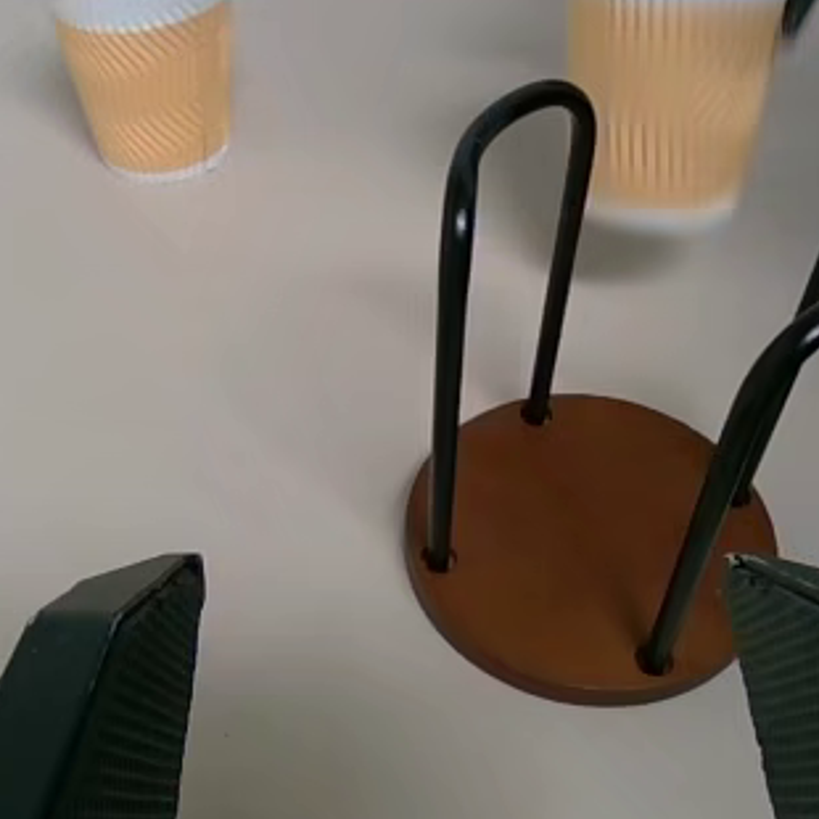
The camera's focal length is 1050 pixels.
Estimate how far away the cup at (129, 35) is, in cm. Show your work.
Actual span ~ 6.1 cm
Opposite edges: (59, 35), (231, 35)
Apparent span = 231 - 59 = 172 px
Depth = focal length * actual span / apparent span = 1050 * 6.1 / 172 = 37.2 cm
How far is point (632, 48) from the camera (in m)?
0.29
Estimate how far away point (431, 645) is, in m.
0.29
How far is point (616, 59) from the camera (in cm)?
29.8
